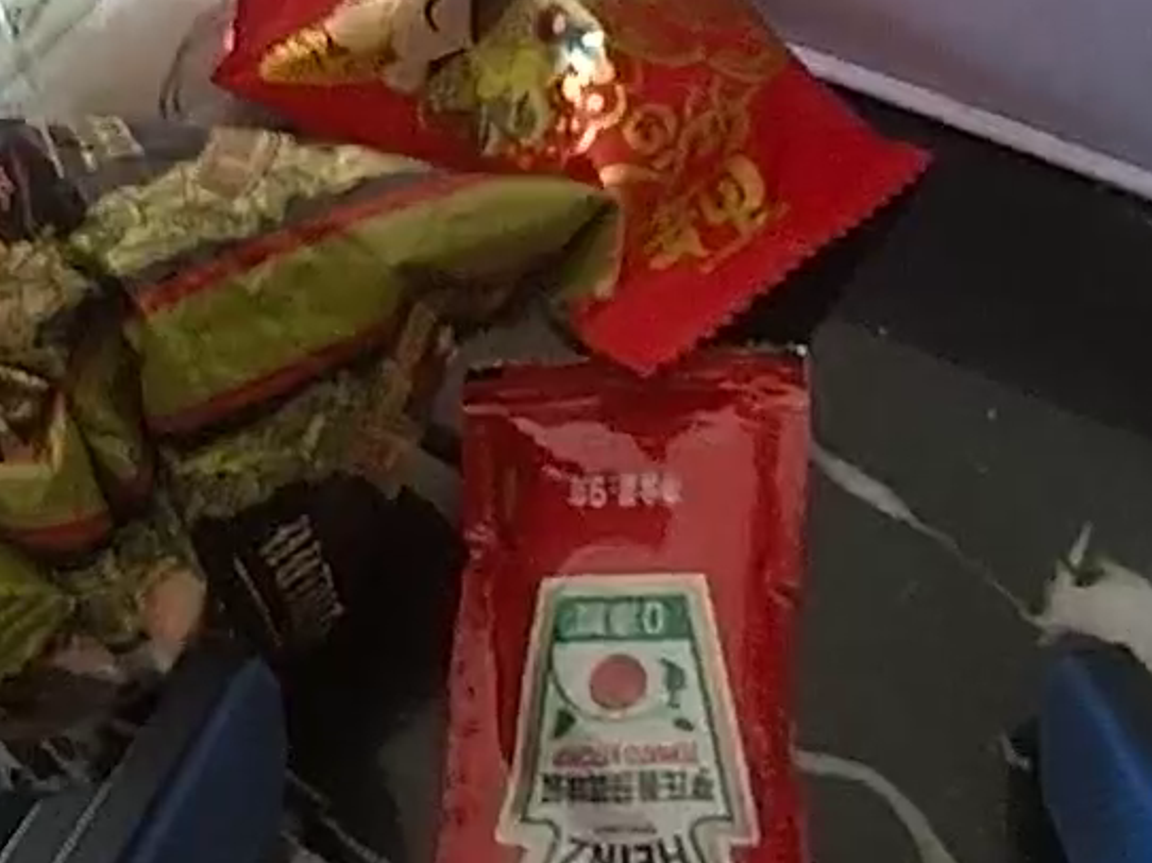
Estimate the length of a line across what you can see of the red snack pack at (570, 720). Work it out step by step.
Actual size ≈ 3.4 cm
Edges: (448, 722), (788, 718)
Apparent size = √((788 − 448)² + (722 − 718)²) = 340 px
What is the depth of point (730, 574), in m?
0.129
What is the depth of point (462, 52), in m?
0.145
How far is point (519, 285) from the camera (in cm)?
12.9
